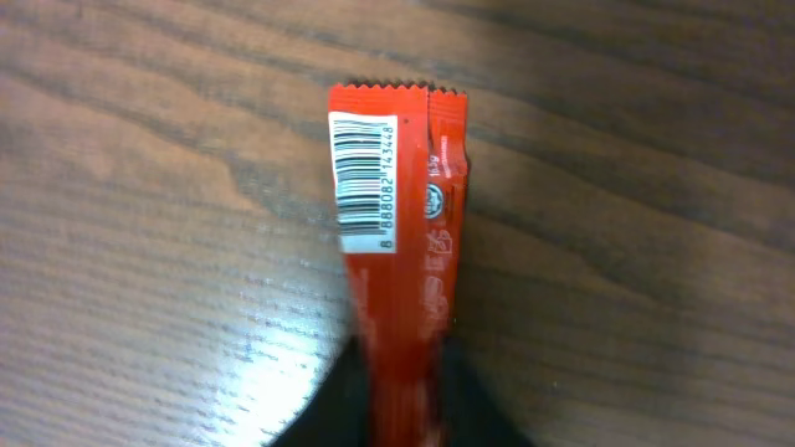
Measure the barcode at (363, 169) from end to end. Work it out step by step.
True size ~ 3.3 cm
Edges: (363, 116), (363, 252)
Size in pixels = 252 - 116 = 136 px
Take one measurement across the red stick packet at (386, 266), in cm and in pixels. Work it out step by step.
True size ~ 2.6 cm
Edges: (347, 266), (456, 266)
Size in pixels = 456 - 347 = 109 px
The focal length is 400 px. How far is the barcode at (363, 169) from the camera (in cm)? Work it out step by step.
Depth = focal length * true size / size in pixels = 400 * 3.3 / 136 = 9.7 cm
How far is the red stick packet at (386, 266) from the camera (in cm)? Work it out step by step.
Depth = focal length * true size / size in pixels = 400 * 2.6 / 109 = 9.5 cm
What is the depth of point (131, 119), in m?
0.11
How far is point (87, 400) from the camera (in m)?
0.11
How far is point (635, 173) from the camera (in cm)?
9.7
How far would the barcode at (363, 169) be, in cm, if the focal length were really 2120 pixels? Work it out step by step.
Depth = focal length * true size / size in pixels = 2120 * 3.3 / 136 = 51.4 cm
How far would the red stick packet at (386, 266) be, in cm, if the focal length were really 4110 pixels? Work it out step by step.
Depth = focal length * true size / size in pixels = 4110 * 2.6 / 109 = 98.0 cm
